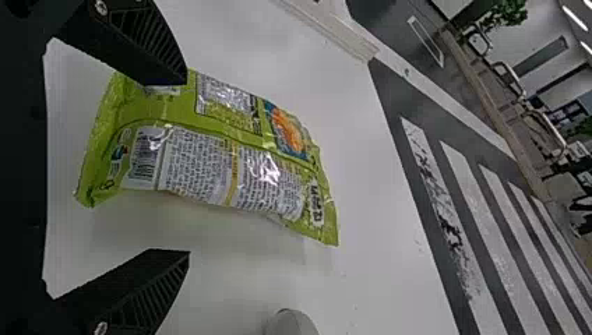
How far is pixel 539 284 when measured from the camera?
3.037 meters

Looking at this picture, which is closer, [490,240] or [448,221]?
[448,221]

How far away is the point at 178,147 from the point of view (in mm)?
226

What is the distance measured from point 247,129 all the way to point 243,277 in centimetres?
13.2

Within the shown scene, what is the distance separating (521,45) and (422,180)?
1081.3 cm

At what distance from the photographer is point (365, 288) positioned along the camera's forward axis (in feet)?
1.165

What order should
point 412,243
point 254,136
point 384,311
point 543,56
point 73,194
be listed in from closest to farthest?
point 73,194 < point 254,136 < point 384,311 < point 412,243 < point 543,56

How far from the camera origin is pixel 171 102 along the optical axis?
0.239m

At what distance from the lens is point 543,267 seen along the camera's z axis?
3.409 m

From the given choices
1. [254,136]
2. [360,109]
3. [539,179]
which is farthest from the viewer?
[539,179]

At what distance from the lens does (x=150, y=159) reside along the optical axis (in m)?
0.213

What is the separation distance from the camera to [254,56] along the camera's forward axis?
46.4 centimetres

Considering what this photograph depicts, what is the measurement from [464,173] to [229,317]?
138.39 inches

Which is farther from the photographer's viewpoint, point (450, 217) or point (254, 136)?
point (450, 217)

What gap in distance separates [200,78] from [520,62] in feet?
44.032

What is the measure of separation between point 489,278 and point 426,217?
78.1 centimetres

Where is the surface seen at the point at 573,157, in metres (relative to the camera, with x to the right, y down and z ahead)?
(6.211, -0.209, 6.858)

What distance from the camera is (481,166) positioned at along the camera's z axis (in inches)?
150.74

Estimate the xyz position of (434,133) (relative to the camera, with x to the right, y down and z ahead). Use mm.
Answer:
(1462, -359, 3297)

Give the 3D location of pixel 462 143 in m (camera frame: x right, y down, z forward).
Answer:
(2.061, -0.294, 3.840)

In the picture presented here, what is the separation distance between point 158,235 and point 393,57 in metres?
3.971

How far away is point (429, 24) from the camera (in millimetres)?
7242

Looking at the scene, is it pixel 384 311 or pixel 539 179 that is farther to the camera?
pixel 539 179
